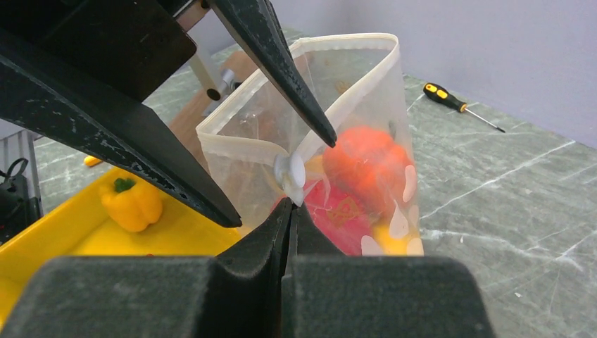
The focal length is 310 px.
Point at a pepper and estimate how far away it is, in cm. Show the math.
Pixel: (131, 201)
Opposite edges: (120, 177), (145, 227)
Size in the image = sqrt((145 - 120)^2 + (227 - 177)^2) = 56 px
Actual size: about 8.0 cm
Distance from the camera = focal length * actual size / size in the image = 310 * 8.0 / 56 = 44.3 cm
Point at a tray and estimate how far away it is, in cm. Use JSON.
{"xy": [77, 232], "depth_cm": 45.5}
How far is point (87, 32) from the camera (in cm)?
10.8
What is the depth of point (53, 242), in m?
0.43
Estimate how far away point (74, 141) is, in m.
0.09
